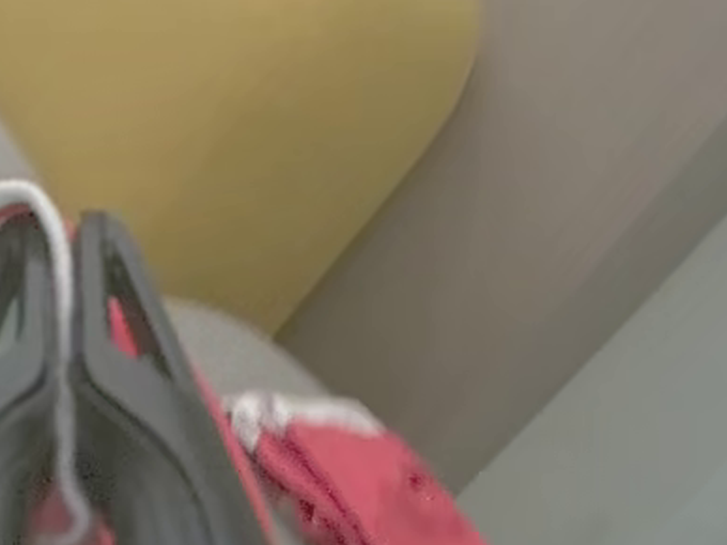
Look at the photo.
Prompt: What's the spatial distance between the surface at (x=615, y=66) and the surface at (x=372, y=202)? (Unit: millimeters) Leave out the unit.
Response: 244

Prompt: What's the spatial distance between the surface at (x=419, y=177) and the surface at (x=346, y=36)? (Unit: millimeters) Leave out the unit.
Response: 257

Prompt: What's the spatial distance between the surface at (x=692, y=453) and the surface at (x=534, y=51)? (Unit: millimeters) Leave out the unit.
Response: 451

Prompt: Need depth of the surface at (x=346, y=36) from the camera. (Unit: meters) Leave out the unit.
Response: 0.756

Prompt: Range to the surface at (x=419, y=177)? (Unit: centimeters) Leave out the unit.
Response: 98.8

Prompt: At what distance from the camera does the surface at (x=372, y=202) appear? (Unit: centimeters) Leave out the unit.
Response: 96.4

